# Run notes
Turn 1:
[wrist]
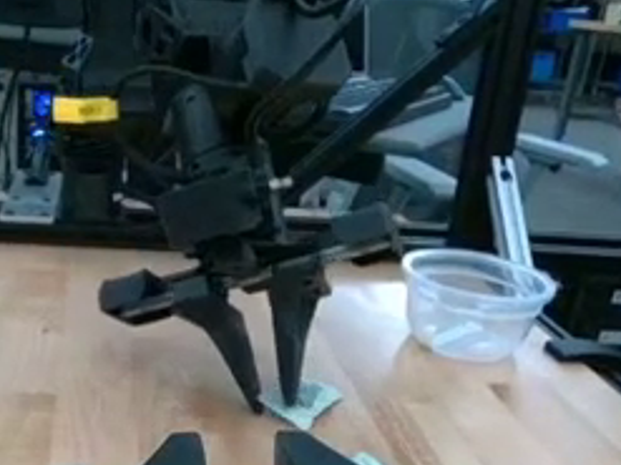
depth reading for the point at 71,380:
47.7 cm
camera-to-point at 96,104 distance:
66.6 cm
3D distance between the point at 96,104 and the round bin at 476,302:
33.7 cm
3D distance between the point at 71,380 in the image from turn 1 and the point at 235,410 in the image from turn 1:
10.2 cm
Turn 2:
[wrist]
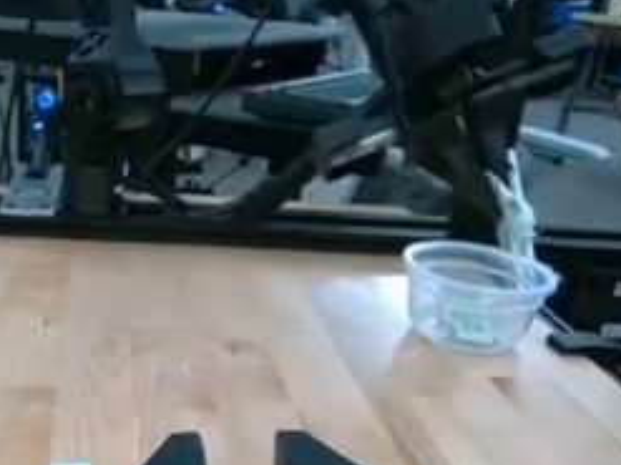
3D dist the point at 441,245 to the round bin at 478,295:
9.1 cm
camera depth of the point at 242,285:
66.5 cm
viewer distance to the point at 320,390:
50.9 cm
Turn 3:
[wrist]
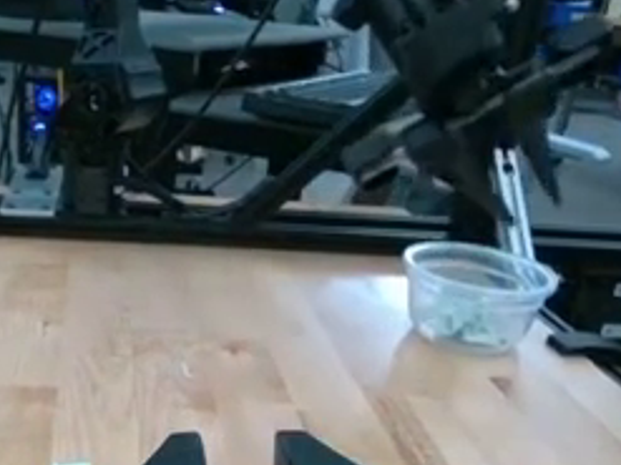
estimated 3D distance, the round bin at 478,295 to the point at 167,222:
28.8 cm
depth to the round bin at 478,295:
59.6 cm
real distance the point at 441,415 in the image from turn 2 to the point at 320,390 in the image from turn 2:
7.3 cm
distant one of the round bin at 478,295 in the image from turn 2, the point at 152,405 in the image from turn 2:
The round bin at 478,295 in the image from turn 2
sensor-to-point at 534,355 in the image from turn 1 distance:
62.6 cm
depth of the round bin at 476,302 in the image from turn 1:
59.8 cm
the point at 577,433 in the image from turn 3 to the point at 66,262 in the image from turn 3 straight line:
39.7 cm
